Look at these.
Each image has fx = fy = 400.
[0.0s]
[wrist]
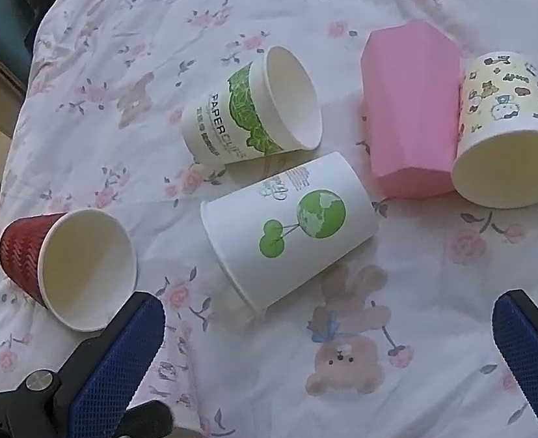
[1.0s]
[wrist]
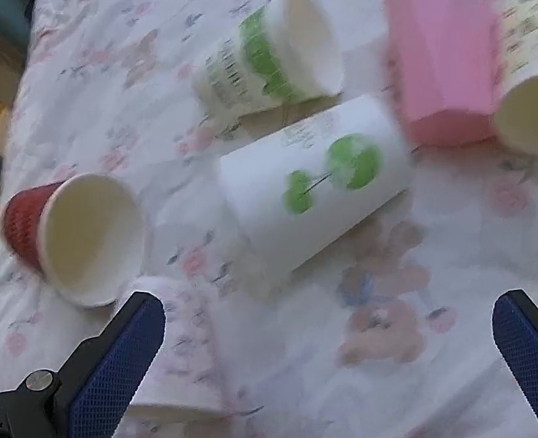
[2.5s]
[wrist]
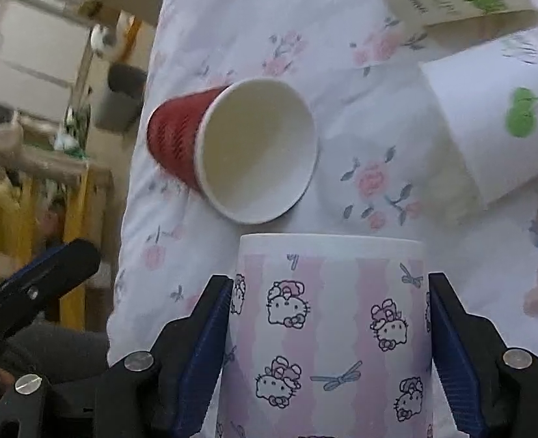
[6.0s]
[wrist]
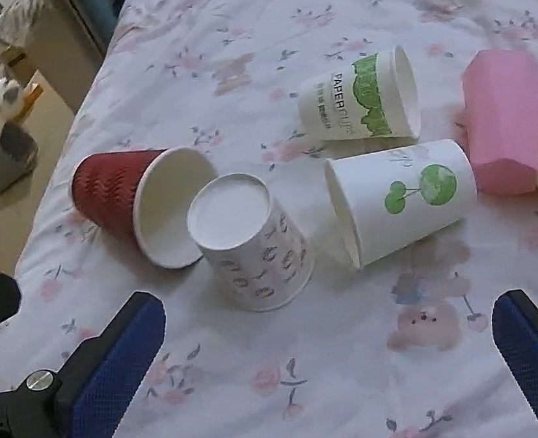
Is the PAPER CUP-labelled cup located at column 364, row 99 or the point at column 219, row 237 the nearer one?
The point at column 219, row 237.

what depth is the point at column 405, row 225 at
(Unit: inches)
8.6 inches.

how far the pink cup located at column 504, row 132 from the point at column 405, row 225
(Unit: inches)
3.6 inches.

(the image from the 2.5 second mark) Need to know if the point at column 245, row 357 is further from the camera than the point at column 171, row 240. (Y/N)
N.

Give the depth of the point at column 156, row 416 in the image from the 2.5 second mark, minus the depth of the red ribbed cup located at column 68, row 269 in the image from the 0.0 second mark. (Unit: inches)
-7.7 inches.

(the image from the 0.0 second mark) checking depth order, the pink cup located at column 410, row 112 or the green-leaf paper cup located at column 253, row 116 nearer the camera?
The pink cup.

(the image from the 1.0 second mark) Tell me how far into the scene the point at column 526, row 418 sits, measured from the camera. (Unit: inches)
5.5 inches.

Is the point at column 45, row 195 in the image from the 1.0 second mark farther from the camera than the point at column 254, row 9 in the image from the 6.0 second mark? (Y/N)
N.

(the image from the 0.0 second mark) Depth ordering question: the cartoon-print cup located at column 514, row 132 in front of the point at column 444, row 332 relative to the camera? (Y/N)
Y.

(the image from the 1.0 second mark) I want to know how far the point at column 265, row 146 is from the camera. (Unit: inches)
7.2 inches.

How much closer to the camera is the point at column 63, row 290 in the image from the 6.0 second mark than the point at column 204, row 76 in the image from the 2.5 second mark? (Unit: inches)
1.9 inches.

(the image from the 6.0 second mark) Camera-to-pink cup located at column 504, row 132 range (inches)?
8.7 inches.

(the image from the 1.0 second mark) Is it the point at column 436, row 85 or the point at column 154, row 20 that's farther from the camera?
The point at column 154, row 20.

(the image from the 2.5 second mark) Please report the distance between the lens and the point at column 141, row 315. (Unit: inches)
12.9 inches.

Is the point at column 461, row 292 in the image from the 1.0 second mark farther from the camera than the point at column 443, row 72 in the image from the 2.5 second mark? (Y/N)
Y.

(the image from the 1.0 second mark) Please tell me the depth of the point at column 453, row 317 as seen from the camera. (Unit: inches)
7.0 inches.

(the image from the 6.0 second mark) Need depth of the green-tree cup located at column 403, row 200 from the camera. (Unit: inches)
8.4 inches.

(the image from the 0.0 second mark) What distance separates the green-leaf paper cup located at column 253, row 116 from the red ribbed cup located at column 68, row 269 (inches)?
6.9 inches.

